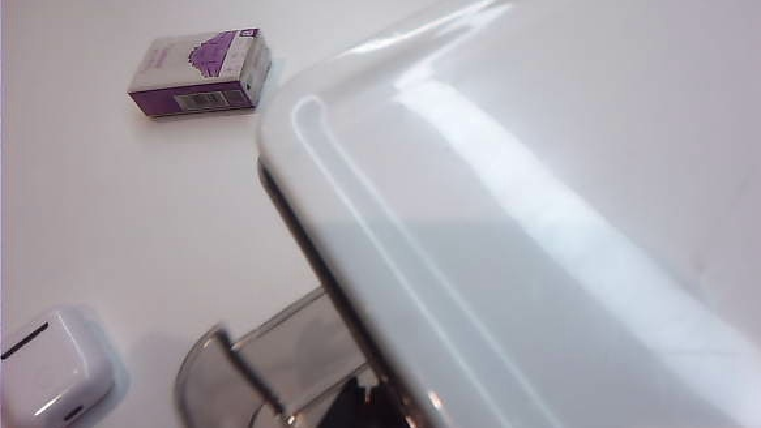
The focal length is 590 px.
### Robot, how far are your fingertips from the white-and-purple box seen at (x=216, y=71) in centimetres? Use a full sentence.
The straight-line distance between the gripper tips and the white-and-purple box seen at (x=216, y=71) is 31.0 cm.

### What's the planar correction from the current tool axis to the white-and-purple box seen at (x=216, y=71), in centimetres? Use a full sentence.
It's 12.5 cm to the left and 5.5 cm down in the gripper's frame.

